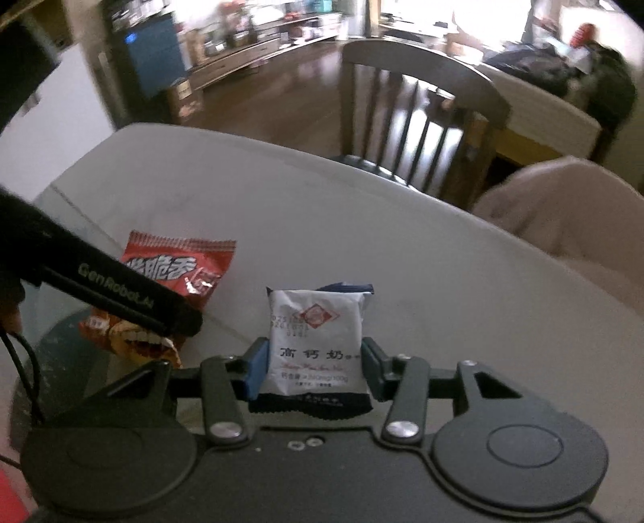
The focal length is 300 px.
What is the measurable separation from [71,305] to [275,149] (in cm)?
28.7

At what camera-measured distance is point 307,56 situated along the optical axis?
9.097ft

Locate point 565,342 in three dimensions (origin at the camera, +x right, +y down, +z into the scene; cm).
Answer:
(20.9, 5.8, 18.1)

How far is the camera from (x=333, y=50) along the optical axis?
292.0 centimetres

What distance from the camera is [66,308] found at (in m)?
0.224

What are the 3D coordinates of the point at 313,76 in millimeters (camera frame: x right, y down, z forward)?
(-19, -1831, 2356)

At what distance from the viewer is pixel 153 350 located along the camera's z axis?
0.493 ft

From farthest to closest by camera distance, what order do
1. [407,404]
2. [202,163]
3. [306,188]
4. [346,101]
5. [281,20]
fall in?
1. [281,20]
2. [346,101]
3. [202,163]
4. [306,188]
5. [407,404]

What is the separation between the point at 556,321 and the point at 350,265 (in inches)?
7.44

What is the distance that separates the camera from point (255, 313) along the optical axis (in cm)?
21.5

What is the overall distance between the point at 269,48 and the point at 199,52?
2.773 feet

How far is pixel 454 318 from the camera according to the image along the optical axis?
20.3cm

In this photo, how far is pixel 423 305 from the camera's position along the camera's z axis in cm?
21.1

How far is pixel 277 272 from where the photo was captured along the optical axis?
23.4cm

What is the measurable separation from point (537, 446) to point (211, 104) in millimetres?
2652

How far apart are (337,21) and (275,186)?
4.081m

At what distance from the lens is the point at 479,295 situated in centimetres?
21.2

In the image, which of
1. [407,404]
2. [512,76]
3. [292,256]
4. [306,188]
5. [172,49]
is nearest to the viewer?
[407,404]

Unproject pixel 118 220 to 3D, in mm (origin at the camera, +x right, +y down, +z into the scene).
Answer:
(-225, -60, 285)

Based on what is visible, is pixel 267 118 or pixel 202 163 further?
pixel 267 118

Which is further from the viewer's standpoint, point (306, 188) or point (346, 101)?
point (346, 101)

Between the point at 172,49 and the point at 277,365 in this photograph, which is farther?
the point at 172,49

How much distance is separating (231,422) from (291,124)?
202.8cm
